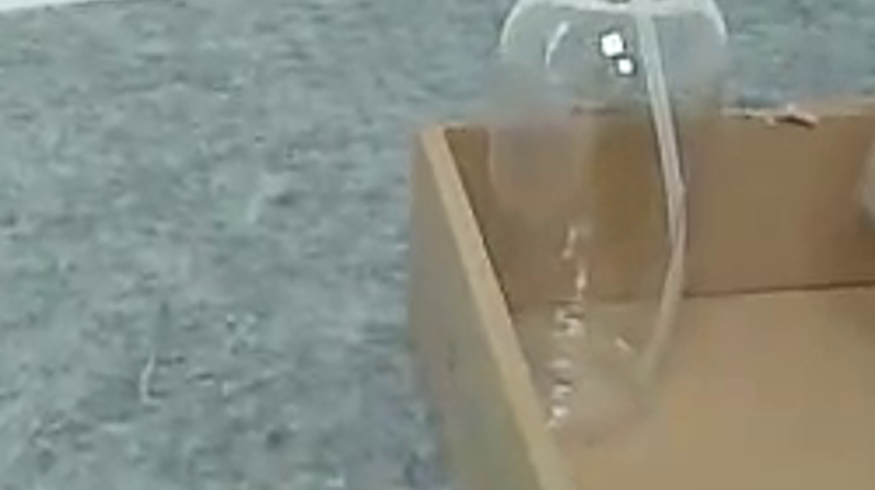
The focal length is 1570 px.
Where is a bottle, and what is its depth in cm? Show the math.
Pixel: (614, 40)
Edge pixels: (502, 42), (721, 70)
Size in the image = √((721 − 502)² + (70 − 42)²) = 221 px
Real size ≈ 4.5 cm
Depth = focal length × real size / size in the image = 1570 × 4.5 / 221 = 32.0 cm
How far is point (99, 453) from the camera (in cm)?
37.0
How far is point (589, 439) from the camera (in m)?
0.37
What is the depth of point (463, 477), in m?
0.34
